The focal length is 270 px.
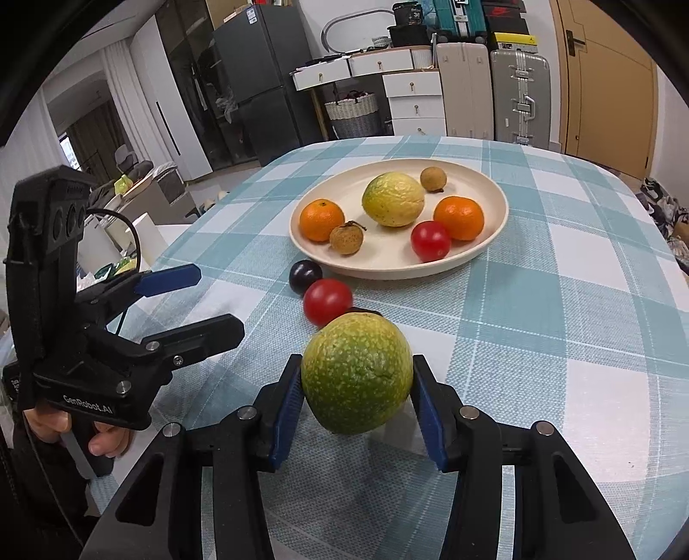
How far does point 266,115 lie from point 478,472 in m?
2.480

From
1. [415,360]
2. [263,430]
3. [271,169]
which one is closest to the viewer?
[263,430]

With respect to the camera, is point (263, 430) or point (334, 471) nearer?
point (263, 430)

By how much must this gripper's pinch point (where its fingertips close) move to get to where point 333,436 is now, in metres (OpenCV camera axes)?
(-0.015, 0.045, 0.012)

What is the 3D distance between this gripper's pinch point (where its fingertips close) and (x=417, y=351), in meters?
0.055

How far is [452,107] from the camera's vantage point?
1315 mm

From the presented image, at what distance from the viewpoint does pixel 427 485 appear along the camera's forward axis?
0.111m

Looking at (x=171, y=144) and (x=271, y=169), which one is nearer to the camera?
(x=271, y=169)

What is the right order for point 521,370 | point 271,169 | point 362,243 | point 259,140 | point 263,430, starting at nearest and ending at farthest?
1. point 263,430
2. point 521,370
3. point 362,243
4. point 271,169
5. point 259,140

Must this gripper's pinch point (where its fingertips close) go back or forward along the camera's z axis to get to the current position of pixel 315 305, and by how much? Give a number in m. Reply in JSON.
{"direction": "forward", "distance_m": 0.045}

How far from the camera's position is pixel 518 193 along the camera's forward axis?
0.271 meters

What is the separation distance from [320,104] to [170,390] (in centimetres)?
227.0

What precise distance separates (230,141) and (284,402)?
3075 mm

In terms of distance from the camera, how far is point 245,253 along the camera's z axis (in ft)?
0.962

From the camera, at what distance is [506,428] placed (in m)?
0.071

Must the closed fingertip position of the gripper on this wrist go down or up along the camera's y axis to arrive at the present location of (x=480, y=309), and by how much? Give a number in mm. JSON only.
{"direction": "up", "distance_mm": 28}

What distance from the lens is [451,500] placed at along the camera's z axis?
4.00 inches

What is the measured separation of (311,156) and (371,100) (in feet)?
5.165

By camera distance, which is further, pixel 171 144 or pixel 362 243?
pixel 171 144

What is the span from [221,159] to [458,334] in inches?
129.58

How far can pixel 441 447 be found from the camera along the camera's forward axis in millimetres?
66

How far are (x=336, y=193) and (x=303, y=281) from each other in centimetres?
15.6

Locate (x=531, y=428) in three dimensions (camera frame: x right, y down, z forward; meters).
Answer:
(0.057, 0.043, 0.064)

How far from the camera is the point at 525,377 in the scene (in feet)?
0.447

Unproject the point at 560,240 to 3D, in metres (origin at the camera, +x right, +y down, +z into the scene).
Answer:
(0.206, -0.058, 0.204)

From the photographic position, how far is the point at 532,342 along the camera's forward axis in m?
0.150

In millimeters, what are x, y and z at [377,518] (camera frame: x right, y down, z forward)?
(11, 117, 103)
